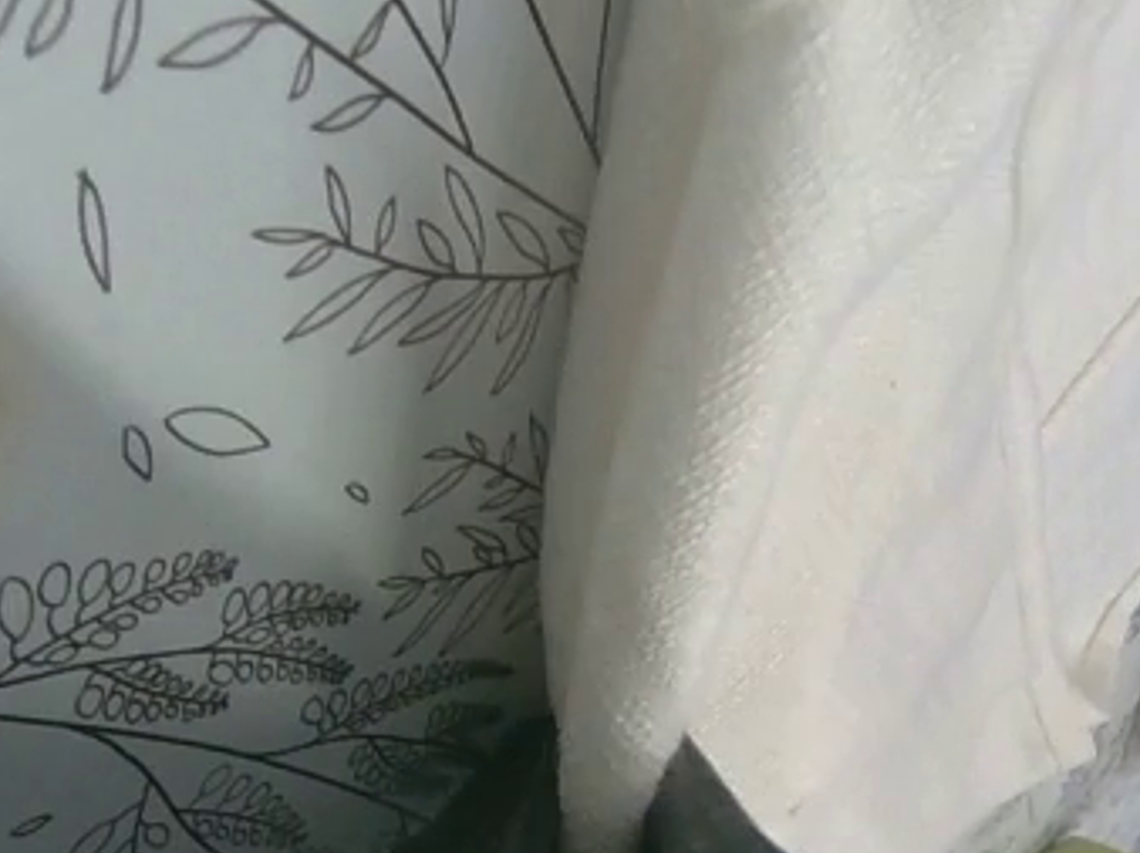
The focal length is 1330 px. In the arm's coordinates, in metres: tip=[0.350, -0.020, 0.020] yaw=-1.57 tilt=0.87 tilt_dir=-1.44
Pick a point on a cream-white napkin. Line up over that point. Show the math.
Cream-white napkin: at (1016, 82)
Spot straight below the gripper: (565, 729)
Error right in the image: about 0.058 m
Error up in the image: about 0.060 m
Image right, in the arm's axes = (cos(yaw), sin(yaw)) = (cos(-1.57), sin(-1.57)) = (0.001, -1.000)
Image up, in the arm's axes = (-sin(yaw), cos(yaw)) = (1.000, 0.001)
Move = error right * image right + error up * image up = 0.058 * (0.001, -1.000) + 0.060 * (1.000, 0.001) = (0.060, -0.058) m
New position = tip + move = (0.350, -0.020) + (0.060, -0.058) = (0.410, -0.078) m
Distance to move = sqrt(0.060^2 + (-0.058)^2) = 0.083 m
Lined up before moving (within 0.02 m)? 0.083 >= 0.02, so no
